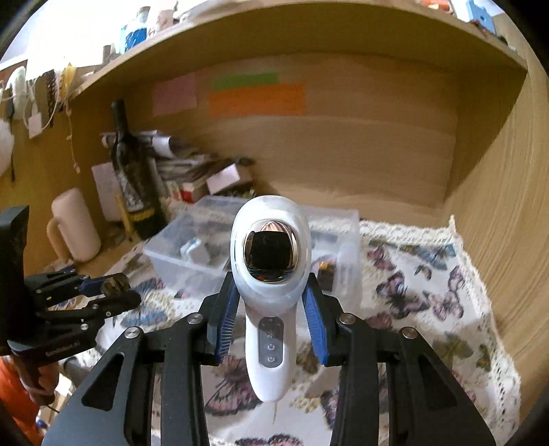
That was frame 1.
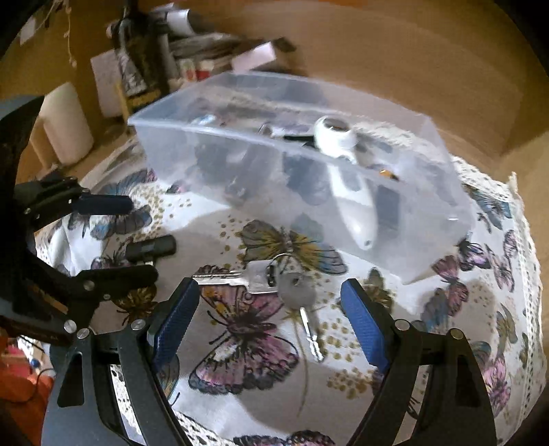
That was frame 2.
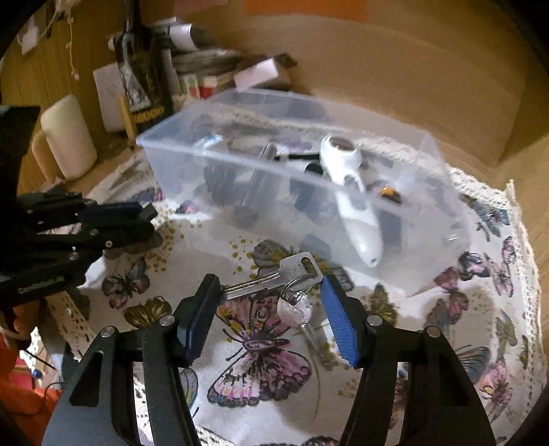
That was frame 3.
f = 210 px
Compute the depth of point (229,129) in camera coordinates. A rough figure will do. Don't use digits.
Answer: Twenty-nine centimetres.
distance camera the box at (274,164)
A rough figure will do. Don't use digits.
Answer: Eleven centimetres.
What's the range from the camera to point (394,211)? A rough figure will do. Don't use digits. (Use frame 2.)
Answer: Ten centimetres.
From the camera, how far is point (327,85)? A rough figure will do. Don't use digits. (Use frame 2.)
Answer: Nineteen centimetres.
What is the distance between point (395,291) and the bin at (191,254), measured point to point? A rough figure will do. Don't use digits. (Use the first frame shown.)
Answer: Twenty-nine centimetres.
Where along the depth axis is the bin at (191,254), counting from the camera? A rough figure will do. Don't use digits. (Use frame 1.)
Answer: Twenty-nine centimetres.
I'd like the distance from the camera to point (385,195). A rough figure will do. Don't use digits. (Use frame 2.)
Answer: Nine centimetres.
